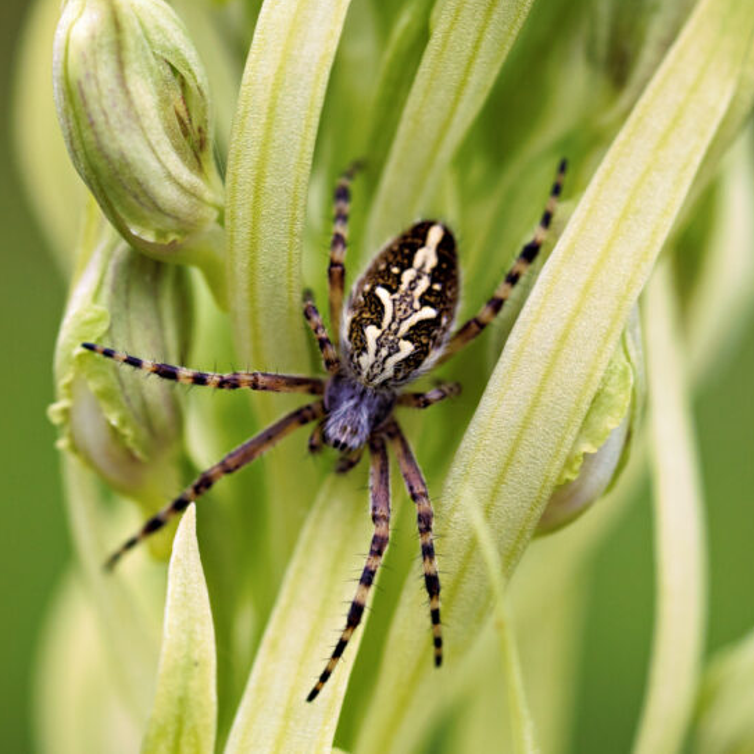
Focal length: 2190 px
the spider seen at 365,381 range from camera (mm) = 95
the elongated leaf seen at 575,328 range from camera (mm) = 80
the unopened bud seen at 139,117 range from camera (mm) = 80
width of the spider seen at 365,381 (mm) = 15
